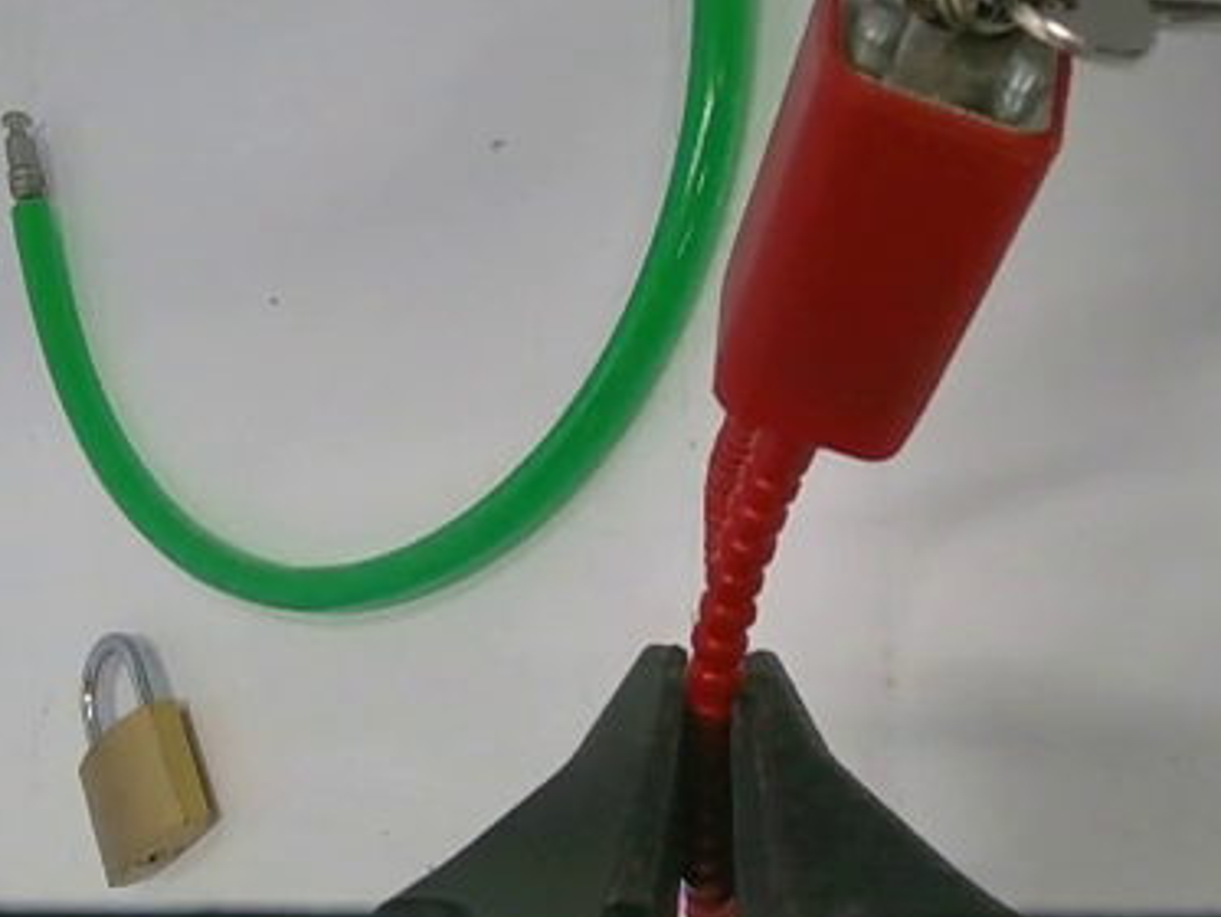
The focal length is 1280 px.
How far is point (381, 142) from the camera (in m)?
0.333
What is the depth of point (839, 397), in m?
0.096
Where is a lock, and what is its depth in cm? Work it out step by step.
Location: (145, 781)
Edge pixels: (107, 635), (167, 864)
Apparent span = sqrt((167 - 107)**2 + (864 - 635)**2) = 237 px
Actual span ~ 7.5 cm
Distance = focal length * actual span / apparent span = 1280 * 7.5 / 237 = 40.5 cm
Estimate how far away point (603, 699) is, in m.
0.284
